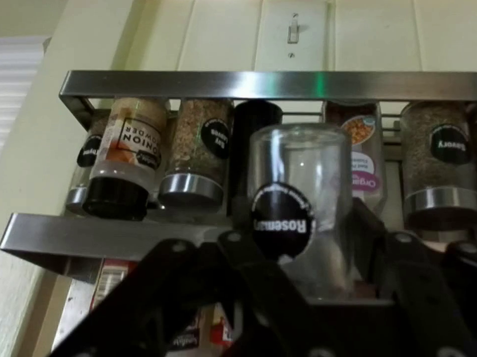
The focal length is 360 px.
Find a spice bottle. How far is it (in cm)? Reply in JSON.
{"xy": [442, 208], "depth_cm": 22.2}
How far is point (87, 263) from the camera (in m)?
0.299
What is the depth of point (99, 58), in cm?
38.8
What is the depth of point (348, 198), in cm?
14.9
